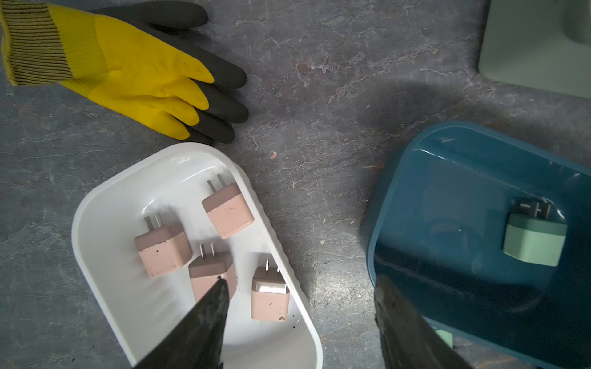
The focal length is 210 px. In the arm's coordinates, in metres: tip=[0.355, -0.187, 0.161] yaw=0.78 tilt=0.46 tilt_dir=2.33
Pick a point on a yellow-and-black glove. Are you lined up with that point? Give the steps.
Yellow-and-black glove: pixel (103, 51)
Spot straight below the gripper: (296, 224)
Offset right in the image ≈ -0.193 m
Offset up in the image ≈ 0.171 m
Image right, in the arm's axes = (cos(yaw), sin(yaw)) = (cos(0.78), sin(0.78)) = (0.711, 0.703)
Image up, in the arm's axes = (-sin(yaw), cos(yaw)) = (-0.703, 0.711)
Move = offset right × image right + offset up × image up = -0.193 × (0.711, 0.703) + 0.171 × (-0.703, 0.711) = (-0.257, -0.014) m
New position = tip + move = (0.355, -0.187) + (-0.257, -0.014) = (0.098, -0.201) m
Length of the move = √((-0.257)² + (-0.014)²) = 0.257 m
Lined up (within 0.02 m)? 0.257 ≥ 0.02, so no
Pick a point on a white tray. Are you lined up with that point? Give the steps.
White tray: pixel (144, 305)
Spot straight below the gripper: (296, 224)
Offset right in the image ≈ -0.157 m
Offset up in the image ≈ -0.071 m
Image right, in the arm's axes = (cos(yaw), sin(yaw)) = (cos(0.78), sin(0.78)) = (0.711, 0.703)
Image up, in the arm's axes = (-sin(yaw), cos(yaw)) = (-0.703, 0.711)
Move = offset right × image right + offset up × image up = -0.157 × (0.711, 0.703) + (-0.071) × (-0.703, 0.711) = (-0.062, -0.161) m
New position = tip + move = (0.355, -0.187) + (-0.062, -0.161) = (0.293, -0.348) m
Length of the move = √((-0.062)² + (-0.161)²) = 0.173 m
Lined up (within 0.02 m)? 0.173 ≥ 0.02, so no
